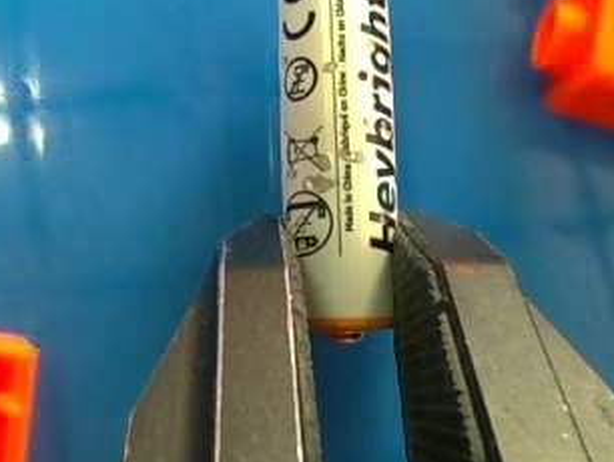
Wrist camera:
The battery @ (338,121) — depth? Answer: approx. 9.7 cm
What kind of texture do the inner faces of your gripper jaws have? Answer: Ridged, like small teeth
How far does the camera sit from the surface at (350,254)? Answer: approx. 9.6 cm
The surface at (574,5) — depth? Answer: approx. 11.9 cm
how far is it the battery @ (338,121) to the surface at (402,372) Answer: approx. 3.1 cm
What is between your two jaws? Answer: A battery
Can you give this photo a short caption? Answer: A gripper's metal jaws around a battery above a blue surface.
